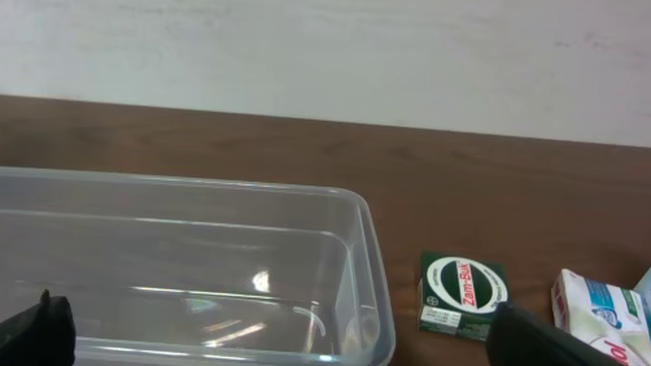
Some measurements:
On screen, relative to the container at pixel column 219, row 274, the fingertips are lower.
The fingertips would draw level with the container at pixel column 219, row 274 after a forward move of 18.0 centimeters.
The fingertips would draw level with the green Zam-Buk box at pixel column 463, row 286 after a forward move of 17.2 centimeters.
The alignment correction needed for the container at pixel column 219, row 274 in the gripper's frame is 4.5 centimeters left and 12.0 centimeters down.
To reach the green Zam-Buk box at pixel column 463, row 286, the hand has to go right.
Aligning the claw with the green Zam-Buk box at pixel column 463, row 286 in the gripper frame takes 13.1 centimeters right and 12.4 centimeters down.
